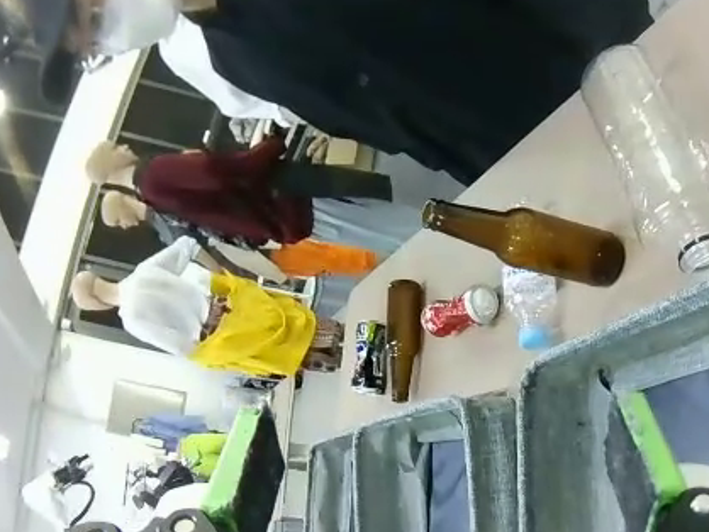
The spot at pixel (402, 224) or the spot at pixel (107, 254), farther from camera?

The spot at pixel (107, 254).

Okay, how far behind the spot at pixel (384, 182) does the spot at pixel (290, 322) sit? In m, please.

Around 0.37 m.

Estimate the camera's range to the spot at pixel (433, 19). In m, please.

Around 0.72 m.

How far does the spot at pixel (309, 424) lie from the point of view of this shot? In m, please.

Around 2.62 m.

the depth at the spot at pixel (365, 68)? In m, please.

Around 0.78 m.

